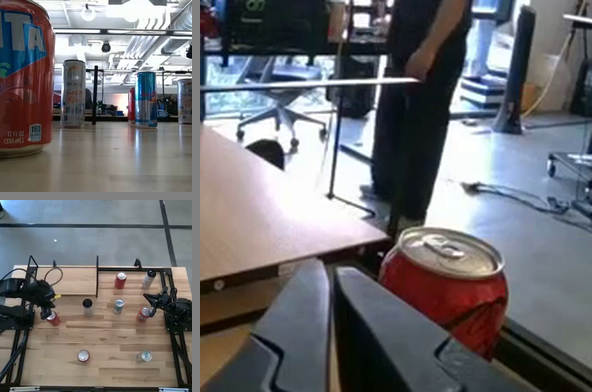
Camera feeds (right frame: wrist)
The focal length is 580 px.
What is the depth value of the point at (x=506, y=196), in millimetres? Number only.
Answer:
3474
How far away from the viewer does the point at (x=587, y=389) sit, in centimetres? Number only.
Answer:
40.0
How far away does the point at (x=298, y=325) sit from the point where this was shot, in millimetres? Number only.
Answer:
76
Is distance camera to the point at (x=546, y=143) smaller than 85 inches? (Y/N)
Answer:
N
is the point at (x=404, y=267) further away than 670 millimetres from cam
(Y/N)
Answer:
N
